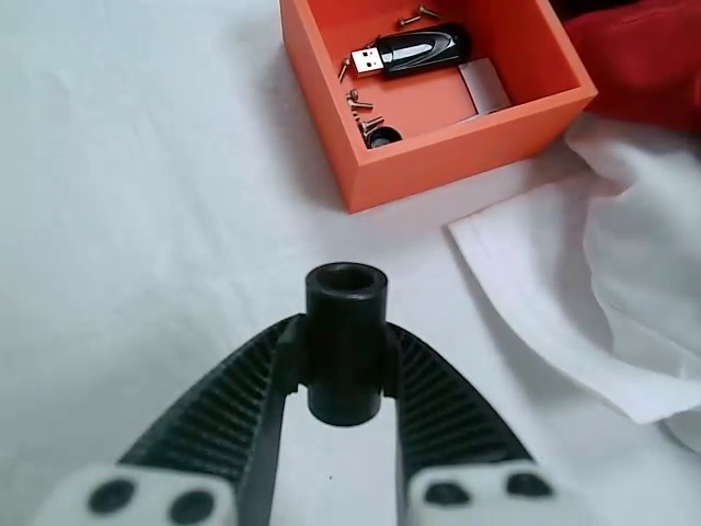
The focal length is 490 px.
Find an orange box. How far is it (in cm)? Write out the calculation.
Pixel: (471, 153)
Opposite edges: (309, 109), (562, 27)
Size in pixels = sqrt((562 - 309)^2 + (109 - 27)^2) = 266 px
True size ≈ 11.4 cm
Depth = focal length * true size / size in pixels = 490 * 11.4 / 266 = 21.0 cm
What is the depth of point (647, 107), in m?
0.203
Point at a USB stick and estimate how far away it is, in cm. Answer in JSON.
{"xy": [411, 49], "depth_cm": 24.1}
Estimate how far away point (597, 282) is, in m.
0.211
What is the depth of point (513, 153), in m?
0.233
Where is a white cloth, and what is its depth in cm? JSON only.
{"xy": [635, 318], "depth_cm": 20.2}
